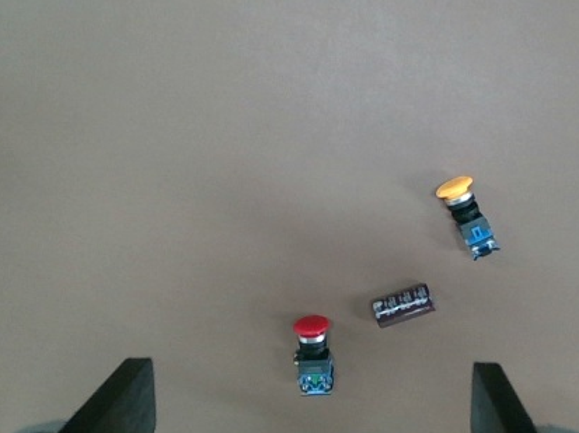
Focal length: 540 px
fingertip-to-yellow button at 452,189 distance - 15.3 inches.
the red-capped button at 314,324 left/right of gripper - Left.
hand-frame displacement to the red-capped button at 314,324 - Left: 1.1 inches, then down: 5.5 inches, then forward: 15.5 inches.
